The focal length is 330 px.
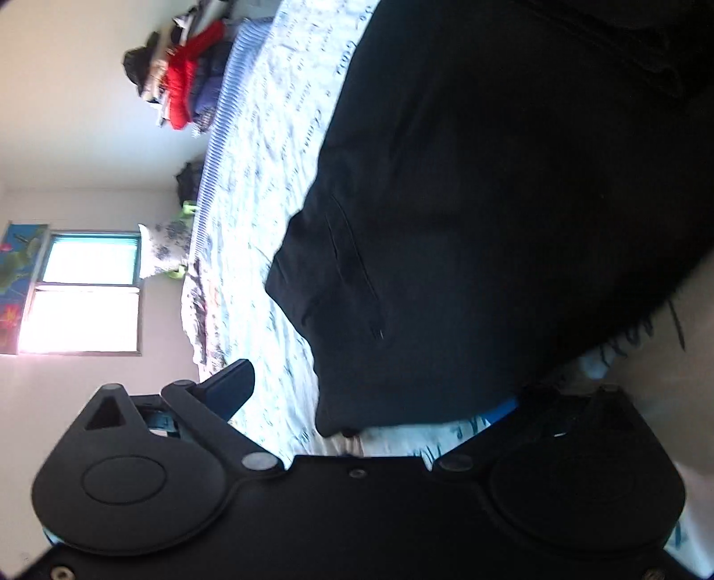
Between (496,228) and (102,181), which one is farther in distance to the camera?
(102,181)

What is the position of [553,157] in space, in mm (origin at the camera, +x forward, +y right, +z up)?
(106, 75, 50)

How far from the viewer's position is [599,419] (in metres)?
0.066

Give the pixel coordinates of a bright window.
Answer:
(85, 290)

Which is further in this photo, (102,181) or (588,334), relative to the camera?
(102,181)

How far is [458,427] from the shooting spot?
0.145m

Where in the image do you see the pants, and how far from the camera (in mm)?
[512, 214], 119 mm

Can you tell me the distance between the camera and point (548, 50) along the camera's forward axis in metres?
0.092

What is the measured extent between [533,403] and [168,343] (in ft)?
7.853

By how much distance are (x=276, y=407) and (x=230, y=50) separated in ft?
6.496

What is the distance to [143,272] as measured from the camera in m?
2.129

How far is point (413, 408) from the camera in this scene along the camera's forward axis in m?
0.155

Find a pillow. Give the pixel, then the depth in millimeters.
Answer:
(163,251), 2145 millimeters

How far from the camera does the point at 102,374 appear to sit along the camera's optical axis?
163.5cm

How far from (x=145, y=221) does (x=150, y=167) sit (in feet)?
1.689

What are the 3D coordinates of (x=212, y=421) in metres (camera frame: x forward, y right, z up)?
(0.070, -0.036, -0.032)

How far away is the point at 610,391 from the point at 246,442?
0.105 meters

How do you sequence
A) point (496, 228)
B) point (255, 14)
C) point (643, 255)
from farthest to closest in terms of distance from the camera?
1. point (255, 14)
2. point (496, 228)
3. point (643, 255)

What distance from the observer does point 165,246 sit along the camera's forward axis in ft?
7.058

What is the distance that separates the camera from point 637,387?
0.254 feet
